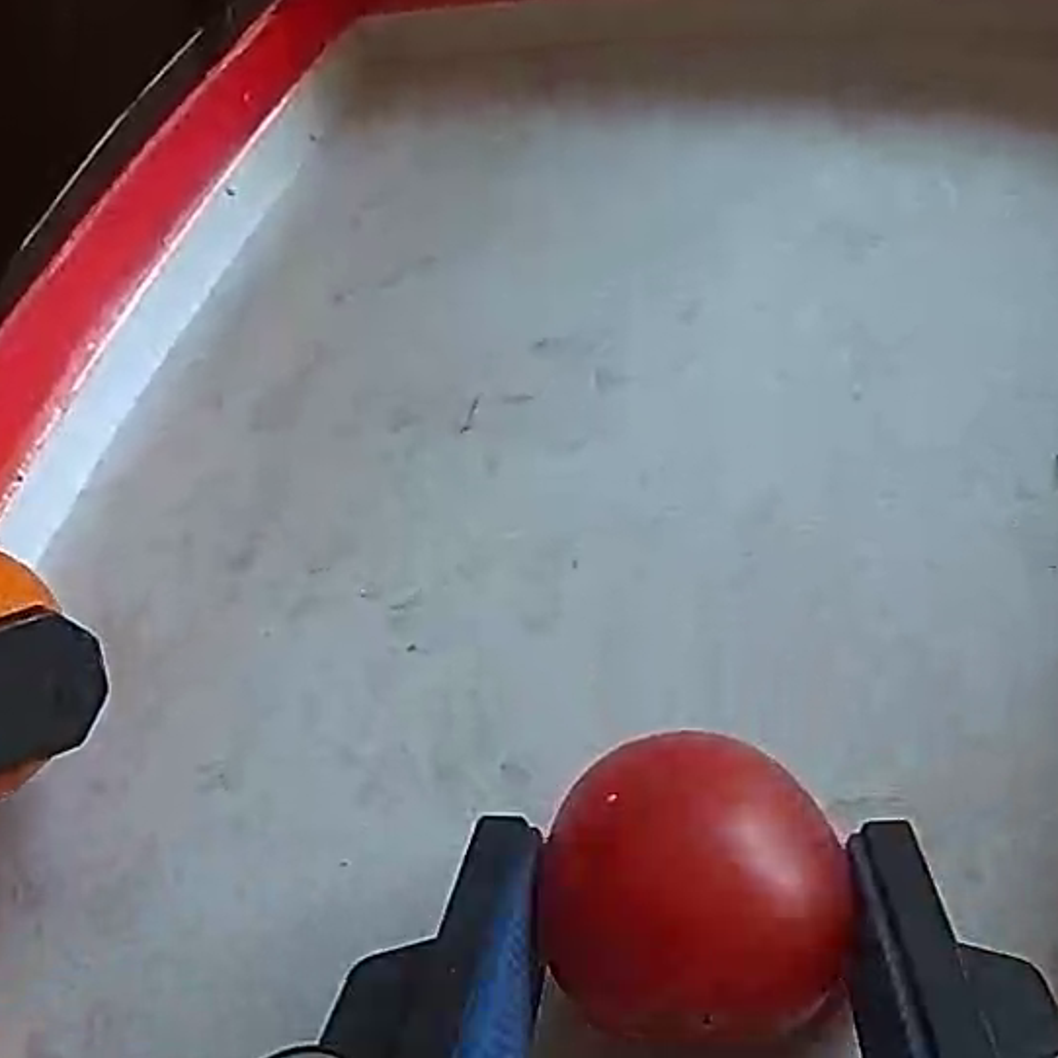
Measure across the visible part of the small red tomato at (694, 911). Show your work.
Actual size ≈ 3.0 cm
Endpoints: (694, 732), (694, 1041)
Size in the image = 1041 − 732 = 309 px
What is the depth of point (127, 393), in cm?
21.3
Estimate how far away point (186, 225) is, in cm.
22.4
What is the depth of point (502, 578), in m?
0.170
